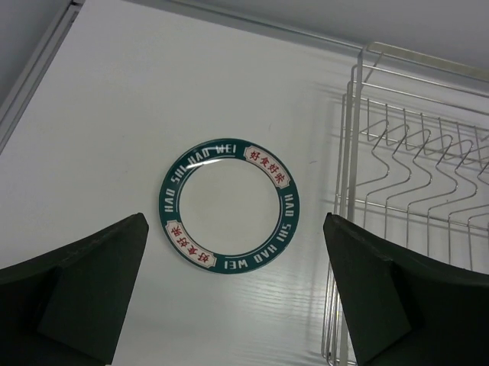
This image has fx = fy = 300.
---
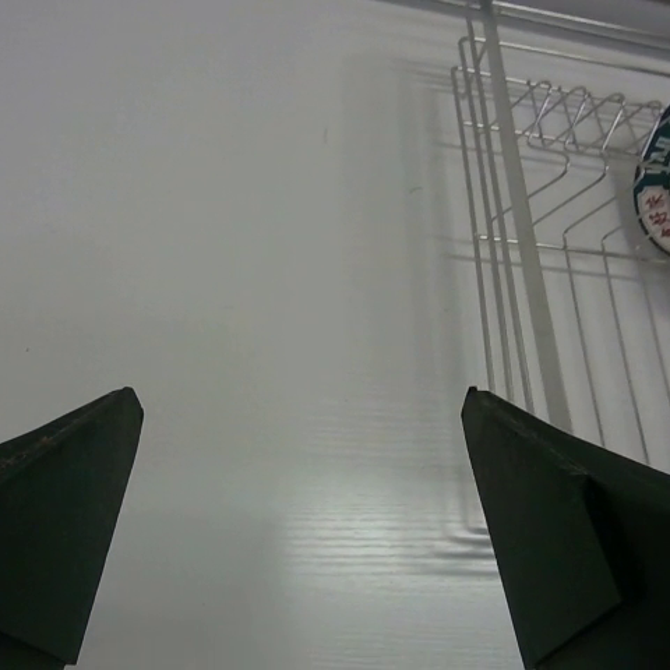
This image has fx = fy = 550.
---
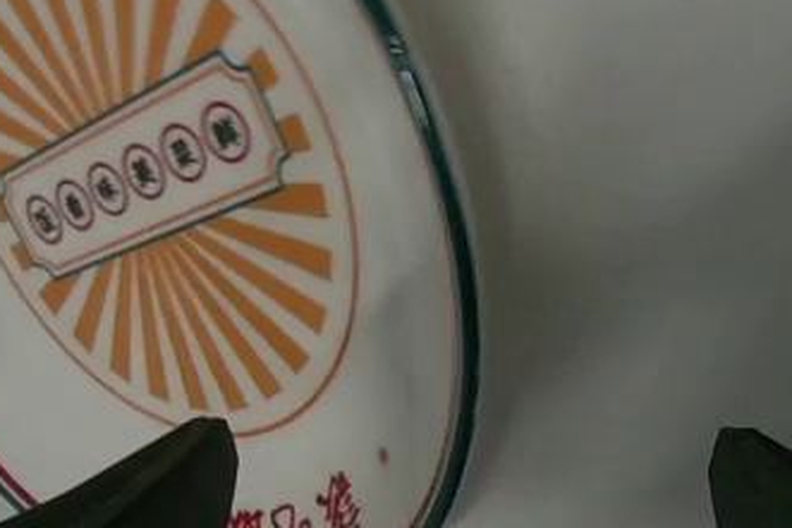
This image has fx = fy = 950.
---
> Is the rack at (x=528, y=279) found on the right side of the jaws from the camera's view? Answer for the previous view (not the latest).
Yes.
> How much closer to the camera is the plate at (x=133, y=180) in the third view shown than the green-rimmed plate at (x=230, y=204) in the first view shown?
19.2 cm.
